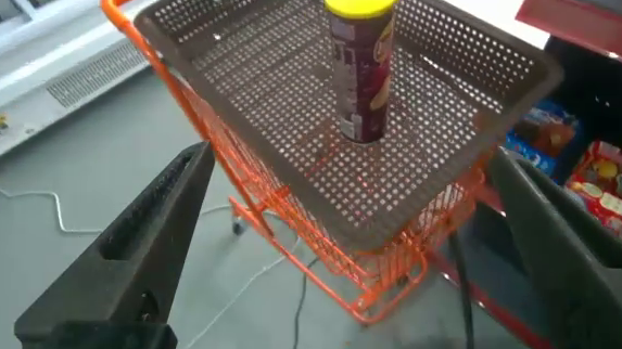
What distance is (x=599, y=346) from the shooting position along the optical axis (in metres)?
0.071

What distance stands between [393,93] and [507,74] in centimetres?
14.6

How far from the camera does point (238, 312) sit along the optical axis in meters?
1.184

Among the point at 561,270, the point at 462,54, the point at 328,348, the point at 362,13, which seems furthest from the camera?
the point at 328,348

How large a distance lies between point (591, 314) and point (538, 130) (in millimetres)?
706

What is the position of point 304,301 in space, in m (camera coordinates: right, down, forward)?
(-0.021, 0.423, 1.169)

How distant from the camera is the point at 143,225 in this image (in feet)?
0.299

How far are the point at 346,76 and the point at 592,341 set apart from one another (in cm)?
32.5

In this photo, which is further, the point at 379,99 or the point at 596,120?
the point at 596,120

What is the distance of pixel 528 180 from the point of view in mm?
102

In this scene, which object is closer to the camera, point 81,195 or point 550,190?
point 550,190

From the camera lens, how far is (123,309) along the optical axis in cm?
7.1

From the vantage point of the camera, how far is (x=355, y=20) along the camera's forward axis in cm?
30.3

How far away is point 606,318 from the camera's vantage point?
6.9 cm

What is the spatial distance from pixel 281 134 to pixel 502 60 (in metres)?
0.303

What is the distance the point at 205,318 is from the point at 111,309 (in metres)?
1.261

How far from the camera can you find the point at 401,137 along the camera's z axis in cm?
47.2

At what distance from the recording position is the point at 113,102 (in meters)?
1.666

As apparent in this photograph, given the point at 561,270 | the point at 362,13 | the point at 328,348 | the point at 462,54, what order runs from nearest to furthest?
the point at 561,270
the point at 362,13
the point at 462,54
the point at 328,348

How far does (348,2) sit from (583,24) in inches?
11.02

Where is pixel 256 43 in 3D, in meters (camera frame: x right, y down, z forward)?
(-0.088, -0.213, 0.584)

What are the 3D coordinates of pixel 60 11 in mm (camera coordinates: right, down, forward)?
(-865, -564, 1247)

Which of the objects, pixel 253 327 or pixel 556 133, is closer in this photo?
pixel 556 133
